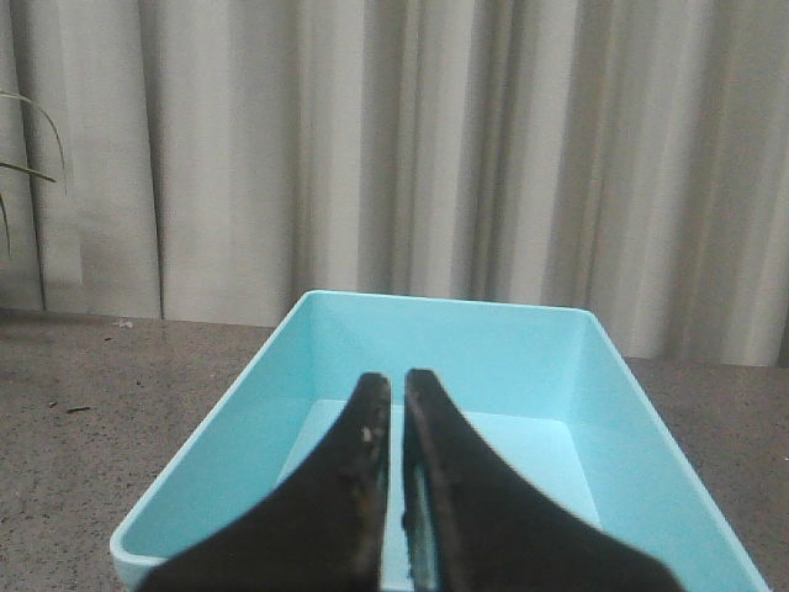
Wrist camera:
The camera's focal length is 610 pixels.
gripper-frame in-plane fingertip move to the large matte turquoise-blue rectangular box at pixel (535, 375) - 4.9 inches to the right; 7.6 inches down
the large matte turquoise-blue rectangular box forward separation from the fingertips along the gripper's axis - 14.0 inches
